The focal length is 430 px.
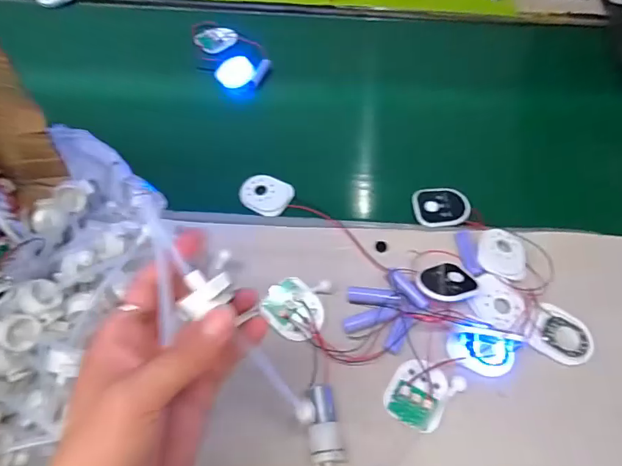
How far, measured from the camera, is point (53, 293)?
1.169 feet

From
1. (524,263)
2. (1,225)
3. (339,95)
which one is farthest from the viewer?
(339,95)

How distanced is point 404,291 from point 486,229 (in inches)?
4.91

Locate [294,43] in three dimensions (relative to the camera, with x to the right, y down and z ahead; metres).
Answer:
(-0.027, -0.304, 0.694)

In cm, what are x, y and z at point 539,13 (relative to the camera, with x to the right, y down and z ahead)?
(37.3, -35.8, 70.7)

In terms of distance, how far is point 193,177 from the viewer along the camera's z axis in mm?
656

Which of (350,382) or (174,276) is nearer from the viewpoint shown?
(174,276)

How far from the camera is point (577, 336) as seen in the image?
40.2cm

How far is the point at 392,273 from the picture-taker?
1.375 ft

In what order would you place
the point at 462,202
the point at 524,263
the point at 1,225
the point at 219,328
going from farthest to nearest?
the point at 462,202 → the point at 524,263 → the point at 1,225 → the point at 219,328

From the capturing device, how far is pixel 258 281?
0.43 metres

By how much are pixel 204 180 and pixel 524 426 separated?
51.7 cm

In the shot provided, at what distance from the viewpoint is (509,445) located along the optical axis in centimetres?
36.9

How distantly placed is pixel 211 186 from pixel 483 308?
1.430 feet

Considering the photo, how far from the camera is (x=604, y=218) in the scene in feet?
2.43

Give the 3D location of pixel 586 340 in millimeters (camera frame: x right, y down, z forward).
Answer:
(254, 99, 399)

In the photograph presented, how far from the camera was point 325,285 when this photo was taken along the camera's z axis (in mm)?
420

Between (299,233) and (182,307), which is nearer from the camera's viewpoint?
(182,307)

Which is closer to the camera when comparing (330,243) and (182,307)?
(182,307)

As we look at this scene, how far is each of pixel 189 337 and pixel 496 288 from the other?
1.030ft

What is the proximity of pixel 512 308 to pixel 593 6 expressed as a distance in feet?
2.00

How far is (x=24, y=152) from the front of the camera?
41.3 cm

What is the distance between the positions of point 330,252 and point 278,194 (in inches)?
3.75
